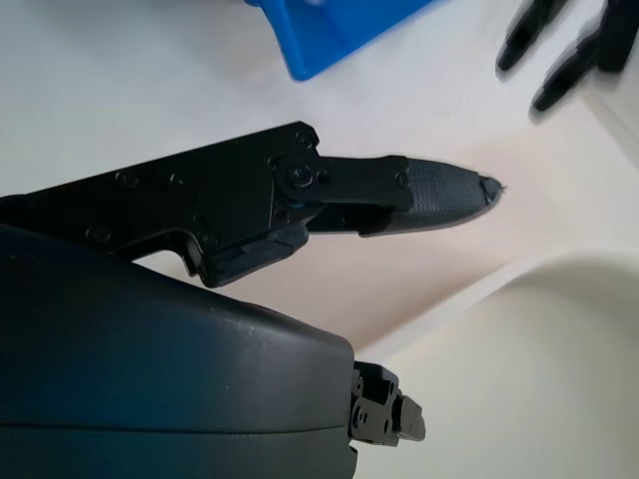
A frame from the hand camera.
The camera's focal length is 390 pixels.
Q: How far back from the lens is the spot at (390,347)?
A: 0.758 m
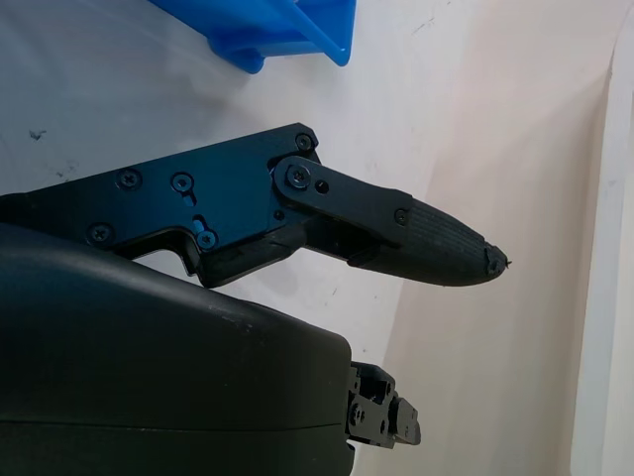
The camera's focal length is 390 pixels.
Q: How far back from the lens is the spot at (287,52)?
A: 0.231 m
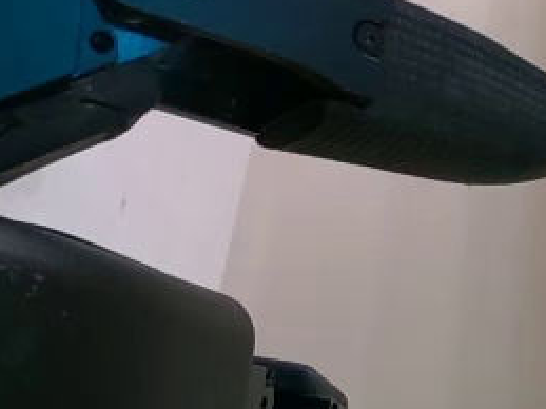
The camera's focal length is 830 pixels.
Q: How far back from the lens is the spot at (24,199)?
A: 0.366 m
